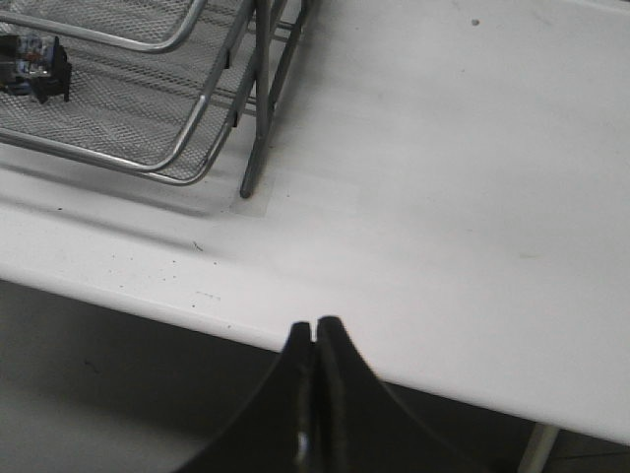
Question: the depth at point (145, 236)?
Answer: 394 mm.

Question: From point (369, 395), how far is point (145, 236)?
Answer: 348 mm.

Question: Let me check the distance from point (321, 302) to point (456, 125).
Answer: 221 mm.

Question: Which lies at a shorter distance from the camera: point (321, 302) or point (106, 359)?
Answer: Point (321, 302).

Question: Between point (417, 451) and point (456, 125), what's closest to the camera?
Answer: Point (417, 451).

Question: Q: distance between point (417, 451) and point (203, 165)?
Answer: 323 mm.

